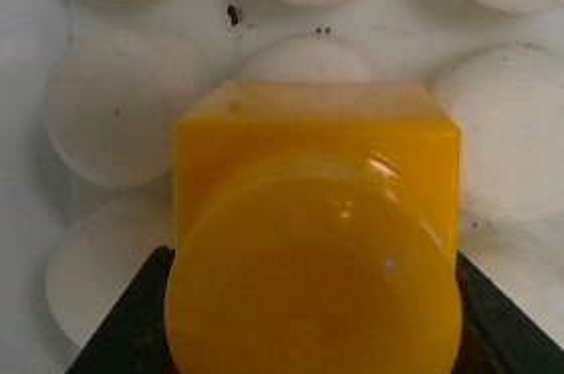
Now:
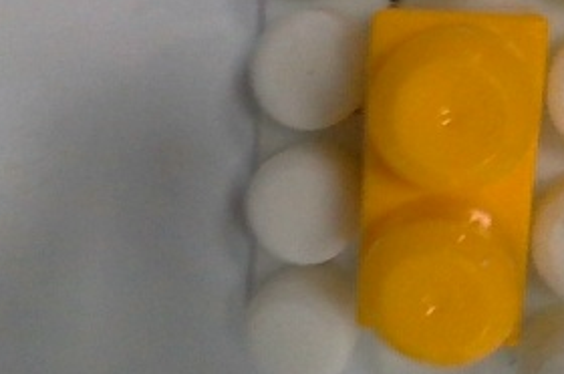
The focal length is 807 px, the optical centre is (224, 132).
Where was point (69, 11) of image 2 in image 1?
out of view
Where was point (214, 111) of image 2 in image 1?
[19, 157]
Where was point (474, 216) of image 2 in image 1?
moved
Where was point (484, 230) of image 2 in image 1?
moved
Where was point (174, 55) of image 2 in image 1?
out of view
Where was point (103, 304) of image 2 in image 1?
out of view
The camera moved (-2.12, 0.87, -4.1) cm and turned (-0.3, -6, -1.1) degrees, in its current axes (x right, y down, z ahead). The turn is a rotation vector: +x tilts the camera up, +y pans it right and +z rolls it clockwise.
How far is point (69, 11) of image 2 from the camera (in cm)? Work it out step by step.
Match in image 1: out of view, so can't triangulate
Estimated depth ≈ 21.3 cm
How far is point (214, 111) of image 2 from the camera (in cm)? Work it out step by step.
Match in image 1: (19, 157)
Lens distortion: small
Corrected for the turn = (19, 157) rotated by (0.3, 6, 1.1) degrees = (107, 149)
Shift in x = 107 - 214 = -107 px
Pixels from centre = 107 - 224 = -117 px
Depth = (focal length · move right - pixels from centre · move ahead) / shift = (807 · (-2.12) - (-117) · (-4.1)) / (-107) = (-1710.84 - 479.7) / (-107) = -2190.54 / (-107) = 20.5 cm
